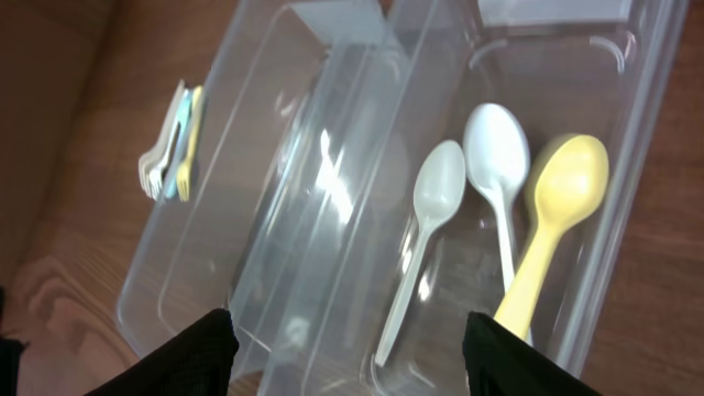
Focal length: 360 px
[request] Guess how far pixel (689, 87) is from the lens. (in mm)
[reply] Around 206 millimeters
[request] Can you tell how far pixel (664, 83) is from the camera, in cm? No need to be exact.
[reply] Around 21 centimeters
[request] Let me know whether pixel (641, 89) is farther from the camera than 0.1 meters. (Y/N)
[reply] Y
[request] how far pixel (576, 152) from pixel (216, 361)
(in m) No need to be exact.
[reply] Around 0.21 meters
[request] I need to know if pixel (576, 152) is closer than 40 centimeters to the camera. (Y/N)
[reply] Y
